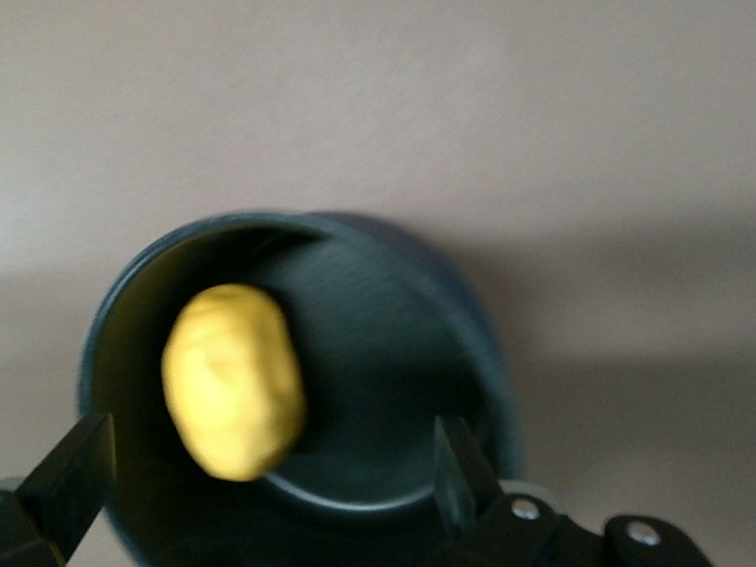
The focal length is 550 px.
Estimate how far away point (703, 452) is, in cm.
22.6
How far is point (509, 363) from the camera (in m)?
0.25
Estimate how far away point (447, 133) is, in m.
0.25
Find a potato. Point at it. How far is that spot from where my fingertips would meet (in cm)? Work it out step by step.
Where the fingertips would meet: pixel (279, 429), depth ≈ 16.4 cm
Potato: pixel (232, 380), depth ≈ 24.5 cm
Forward = object depth - fingertip depth = 24.5 - 16.4 = 8.1 cm
Right of the fingertips ≈ -2.7 cm
Down from the fingertips ≈ 0.7 cm
Straight-line distance = √(forward² + right² + down²) = √(8.1² + (-2.7)² + 0.7²) = 8.6 cm
